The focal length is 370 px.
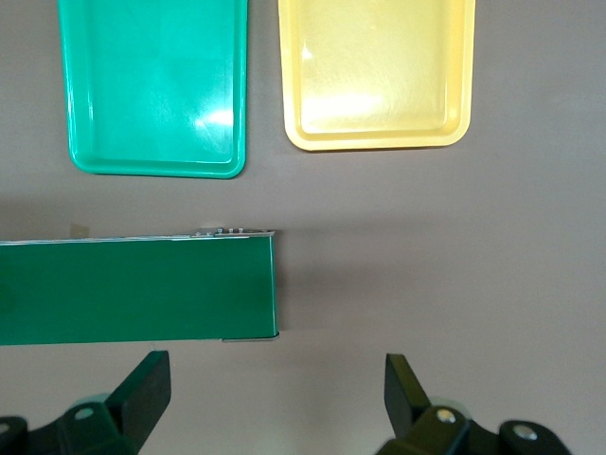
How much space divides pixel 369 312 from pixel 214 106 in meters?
0.400

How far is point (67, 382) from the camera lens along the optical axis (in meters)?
0.614

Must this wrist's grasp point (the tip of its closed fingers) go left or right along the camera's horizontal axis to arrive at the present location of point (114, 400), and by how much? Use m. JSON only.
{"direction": "left", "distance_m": 0.049}

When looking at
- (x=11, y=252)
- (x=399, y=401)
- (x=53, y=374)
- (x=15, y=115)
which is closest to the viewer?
(x=399, y=401)

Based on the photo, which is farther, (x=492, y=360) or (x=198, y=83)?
(x=492, y=360)

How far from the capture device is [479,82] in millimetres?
536

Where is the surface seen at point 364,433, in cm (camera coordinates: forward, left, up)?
(63.7, -10.3, -35.8)

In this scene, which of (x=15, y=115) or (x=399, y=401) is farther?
(x=15, y=115)

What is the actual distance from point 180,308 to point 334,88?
0.387 m

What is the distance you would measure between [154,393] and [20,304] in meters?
0.519

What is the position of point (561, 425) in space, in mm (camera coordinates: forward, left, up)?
(638, -449, -344)

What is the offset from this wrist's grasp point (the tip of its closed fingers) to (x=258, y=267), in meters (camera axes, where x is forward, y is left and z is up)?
(0.352, 0.054, 0.006)

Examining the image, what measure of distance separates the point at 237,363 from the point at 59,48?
547mm

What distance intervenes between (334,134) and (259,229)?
7.26 inches

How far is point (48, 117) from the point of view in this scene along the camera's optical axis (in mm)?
538

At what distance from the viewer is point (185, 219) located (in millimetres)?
567

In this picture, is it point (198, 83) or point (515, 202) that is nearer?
point (198, 83)

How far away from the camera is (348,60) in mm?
527

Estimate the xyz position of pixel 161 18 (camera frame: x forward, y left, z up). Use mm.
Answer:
(515, 204, 299)

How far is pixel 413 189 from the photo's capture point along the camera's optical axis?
0.563m

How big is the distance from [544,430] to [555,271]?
23.61 inches

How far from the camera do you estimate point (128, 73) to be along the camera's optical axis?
1.730 ft

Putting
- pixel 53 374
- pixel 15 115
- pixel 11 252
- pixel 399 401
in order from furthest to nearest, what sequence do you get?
1. pixel 53 374
2. pixel 15 115
3. pixel 11 252
4. pixel 399 401

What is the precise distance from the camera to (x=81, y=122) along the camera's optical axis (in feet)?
1.732

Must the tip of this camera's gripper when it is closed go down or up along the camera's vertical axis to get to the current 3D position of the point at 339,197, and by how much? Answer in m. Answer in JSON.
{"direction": "up", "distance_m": 0.108}

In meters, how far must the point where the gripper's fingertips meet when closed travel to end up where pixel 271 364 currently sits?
0.480

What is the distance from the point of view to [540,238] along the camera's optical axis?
1.899 ft
